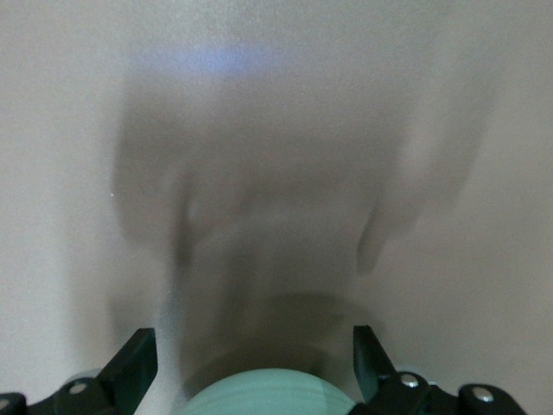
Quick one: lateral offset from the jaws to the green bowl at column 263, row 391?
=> 0.4 cm to the right
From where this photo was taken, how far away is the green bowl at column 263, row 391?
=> about 15.2 cm
